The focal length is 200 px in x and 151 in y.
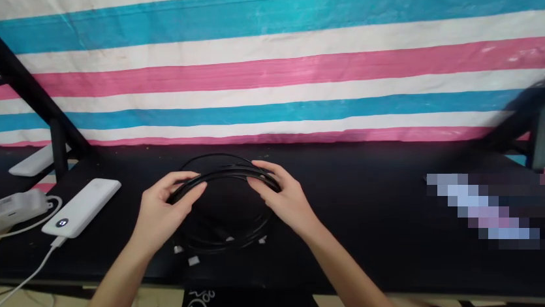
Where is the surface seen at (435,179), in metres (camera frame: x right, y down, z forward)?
(0.330, 0.066, 0.540)

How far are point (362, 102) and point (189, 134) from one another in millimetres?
448

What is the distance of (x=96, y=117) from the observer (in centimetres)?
42.6

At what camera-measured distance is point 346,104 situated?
1.701 ft

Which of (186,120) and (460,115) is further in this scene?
(460,115)

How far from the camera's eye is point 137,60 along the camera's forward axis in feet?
1.058

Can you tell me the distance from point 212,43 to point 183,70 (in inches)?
3.55

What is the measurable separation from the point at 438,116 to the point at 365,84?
0.892ft

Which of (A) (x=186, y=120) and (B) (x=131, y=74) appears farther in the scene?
(A) (x=186, y=120)

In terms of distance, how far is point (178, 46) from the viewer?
1.046ft

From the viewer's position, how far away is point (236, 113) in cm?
47.5

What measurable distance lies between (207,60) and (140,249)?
0.396m

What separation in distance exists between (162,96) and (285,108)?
293mm

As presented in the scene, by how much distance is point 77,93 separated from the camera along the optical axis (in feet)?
1.184

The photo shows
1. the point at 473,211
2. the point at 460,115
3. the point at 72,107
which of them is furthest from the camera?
the point at 460,115

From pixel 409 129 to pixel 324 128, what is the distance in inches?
9.33

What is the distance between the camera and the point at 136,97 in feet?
1.305

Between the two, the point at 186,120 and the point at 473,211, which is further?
the point at 473,211

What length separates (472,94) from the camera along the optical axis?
0.560 meters

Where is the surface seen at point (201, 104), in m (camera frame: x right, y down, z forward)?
(-0.162, -0.148, 0.436)

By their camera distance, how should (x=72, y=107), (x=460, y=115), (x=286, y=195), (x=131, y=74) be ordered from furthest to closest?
(x=460, y=115) → (x=72, y=107) → (x=131, y=74) → (x=286, y=195)

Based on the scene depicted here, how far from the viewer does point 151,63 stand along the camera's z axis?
1.094 feet

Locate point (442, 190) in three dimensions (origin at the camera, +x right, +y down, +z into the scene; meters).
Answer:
(0.340, 0.094, 0.542)
